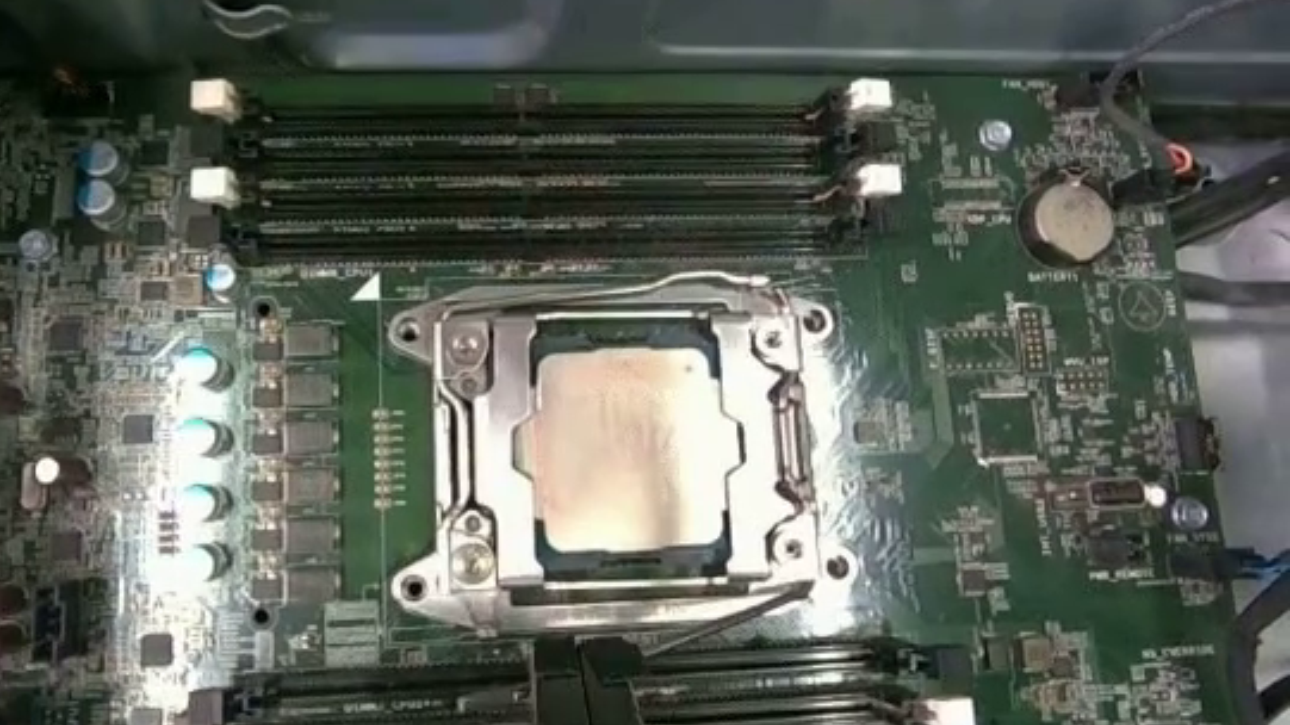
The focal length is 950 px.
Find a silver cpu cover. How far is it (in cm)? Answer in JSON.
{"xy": [604, 459], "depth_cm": 20.3}
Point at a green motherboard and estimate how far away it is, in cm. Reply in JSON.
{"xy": [1007, 454], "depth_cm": 22.0}
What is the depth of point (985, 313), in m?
0.23
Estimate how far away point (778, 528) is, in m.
0.21
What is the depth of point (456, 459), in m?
0.20
